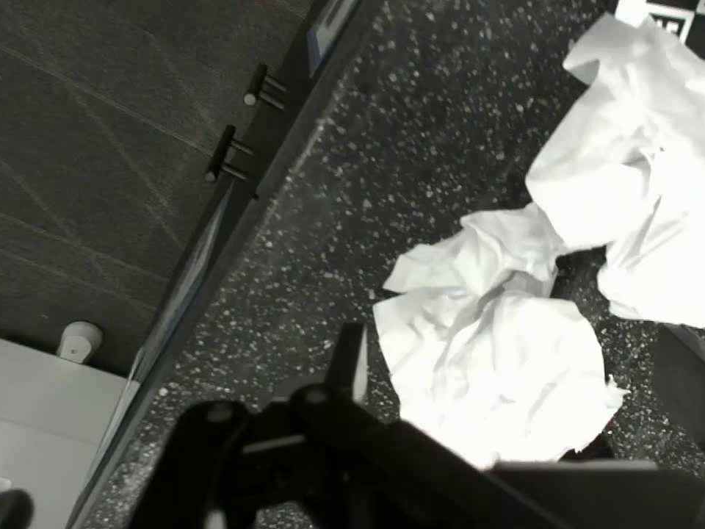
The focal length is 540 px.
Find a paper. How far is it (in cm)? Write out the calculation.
Position in the image: (490, 347)
Endpoints: (394, 387), (577, 309)
Size in pixels = sqrt((577 - 394)^2 + (387 - 309)^2) = 199 px
Actual size: about 7.7 cm
Depth = focal length * actual size / size in pixels = 540 * 7.7 / 199 = 20.9 cm
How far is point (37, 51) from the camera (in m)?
0.913
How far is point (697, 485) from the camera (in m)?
0.091
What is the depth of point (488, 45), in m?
0.188
